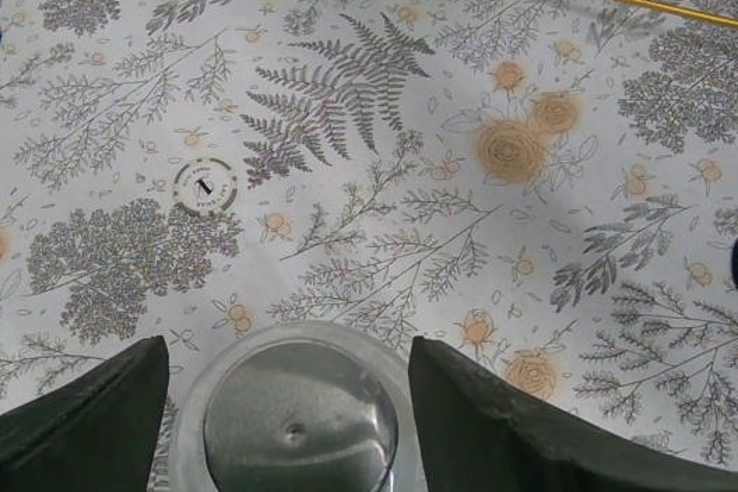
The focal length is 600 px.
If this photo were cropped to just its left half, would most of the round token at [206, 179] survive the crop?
yes
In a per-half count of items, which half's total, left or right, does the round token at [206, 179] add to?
left
